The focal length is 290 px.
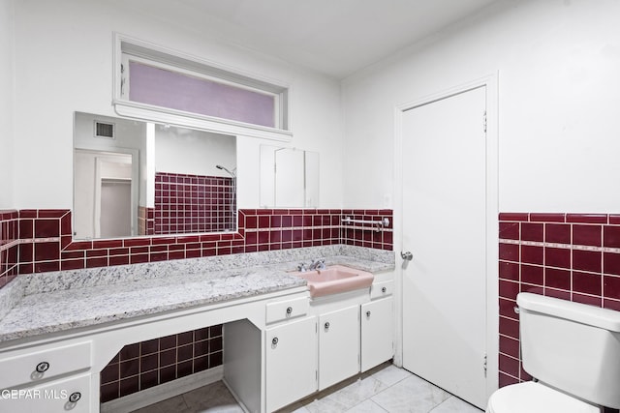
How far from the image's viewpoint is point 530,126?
1.62 meters

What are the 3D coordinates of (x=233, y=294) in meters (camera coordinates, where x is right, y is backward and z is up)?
(-0.40, -1.54, -0.47)

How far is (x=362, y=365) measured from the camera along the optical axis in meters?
2.10

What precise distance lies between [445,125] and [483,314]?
126 cm

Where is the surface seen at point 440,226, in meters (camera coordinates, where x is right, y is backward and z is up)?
(0.91, -2.03, -0.14)

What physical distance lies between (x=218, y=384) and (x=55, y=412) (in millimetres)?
1084

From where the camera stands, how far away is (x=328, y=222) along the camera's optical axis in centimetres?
274

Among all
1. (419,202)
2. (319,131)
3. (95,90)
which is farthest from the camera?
(319,131)

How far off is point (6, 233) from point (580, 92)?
9.23 feet

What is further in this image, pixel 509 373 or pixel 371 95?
pixel 371 95

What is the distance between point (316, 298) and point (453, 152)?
52.5 inches

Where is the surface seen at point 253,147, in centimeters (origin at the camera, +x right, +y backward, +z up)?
(-44, -226, 46)

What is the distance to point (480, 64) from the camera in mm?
1836

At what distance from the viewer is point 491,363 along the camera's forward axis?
177cm

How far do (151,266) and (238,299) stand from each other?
0.66 metres

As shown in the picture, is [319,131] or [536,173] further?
[319,131]

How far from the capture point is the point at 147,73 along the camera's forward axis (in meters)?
1.95

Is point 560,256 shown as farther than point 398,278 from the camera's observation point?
No

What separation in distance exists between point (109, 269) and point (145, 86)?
119cm

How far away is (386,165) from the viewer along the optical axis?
2.42m

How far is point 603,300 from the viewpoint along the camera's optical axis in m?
1.38

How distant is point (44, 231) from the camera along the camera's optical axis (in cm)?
155

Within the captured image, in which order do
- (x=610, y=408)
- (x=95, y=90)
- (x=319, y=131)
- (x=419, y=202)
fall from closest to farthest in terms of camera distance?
1. (x=610, y=408)
2. (x=95, y=90)
3. (x=419, y=202)
4. (x=319, y=131)
